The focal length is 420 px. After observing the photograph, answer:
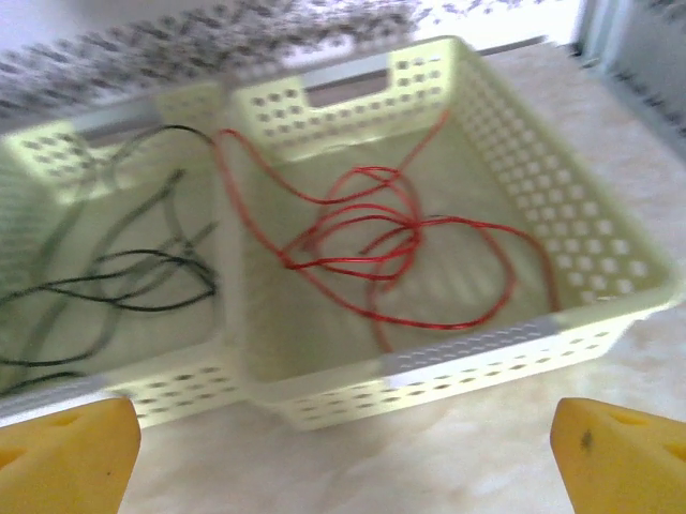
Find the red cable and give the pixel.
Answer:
(364, 241)

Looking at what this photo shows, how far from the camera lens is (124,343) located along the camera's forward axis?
311mm

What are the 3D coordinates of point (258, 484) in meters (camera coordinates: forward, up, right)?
(0.238, -0.127, -0.048)

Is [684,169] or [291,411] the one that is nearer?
[291,411]

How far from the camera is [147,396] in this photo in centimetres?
23.3

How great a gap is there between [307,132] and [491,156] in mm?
171

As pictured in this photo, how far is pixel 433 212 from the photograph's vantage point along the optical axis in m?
0.34

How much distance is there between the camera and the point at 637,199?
0.32 m

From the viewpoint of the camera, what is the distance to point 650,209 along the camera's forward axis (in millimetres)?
317

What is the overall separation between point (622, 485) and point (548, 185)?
0.23m

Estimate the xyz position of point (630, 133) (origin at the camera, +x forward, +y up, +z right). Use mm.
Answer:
(373, 115, 257)

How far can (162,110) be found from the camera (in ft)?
1.26

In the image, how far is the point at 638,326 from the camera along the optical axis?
261 millimetres

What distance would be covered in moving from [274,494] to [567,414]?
19.4 cm

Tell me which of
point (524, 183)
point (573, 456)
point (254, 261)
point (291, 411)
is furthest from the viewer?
point (524, 183)

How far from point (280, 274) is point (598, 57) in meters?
0.48

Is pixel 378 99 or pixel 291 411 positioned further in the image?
pixel 378 99

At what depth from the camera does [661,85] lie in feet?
1.44
